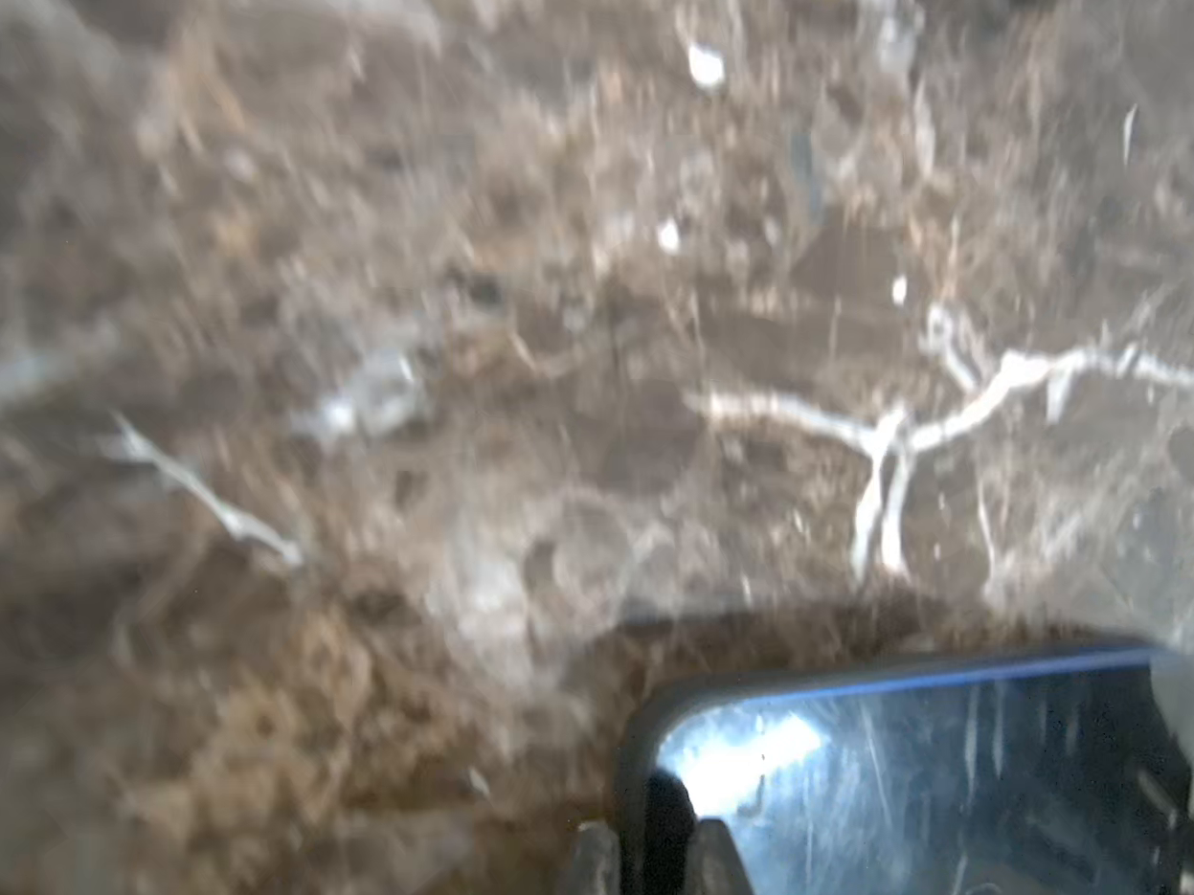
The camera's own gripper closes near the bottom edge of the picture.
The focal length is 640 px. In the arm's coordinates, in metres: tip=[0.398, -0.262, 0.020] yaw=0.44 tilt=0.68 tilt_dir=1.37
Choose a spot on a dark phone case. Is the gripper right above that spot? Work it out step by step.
Dark phone case: at (639, 745)
Going straight down, the gripper lands at: (643, 865)
Error right in the picture ~ -0.001 m
Error up in the picture ~ 0.016 m
Picture right, in the arm's axes = (cos(yaw), sin(yaw)) = (cos(0.44), sin(0.44)) = (0.905, 0.426)
Picture up, in the arm's axes = (-sin(yaw), cos(yaw)) = (-0.426, 0.905)
Move = error right * picture right + error up * picture up = -0.001 * (0.905, 0.426) + 0.016 * (-0.426, 0.905) = (-0.008, 0.014) m
Goal = tip + move = (0.398, -0.262) + (-0.008, 0.014) = (0.390, -0.248) m
Length of the move = sqrt((-0.008)**2 + 0.014**2) = 0.016 m
Lined up (within 0.02 m)? 0.016 < 0.02, so yes
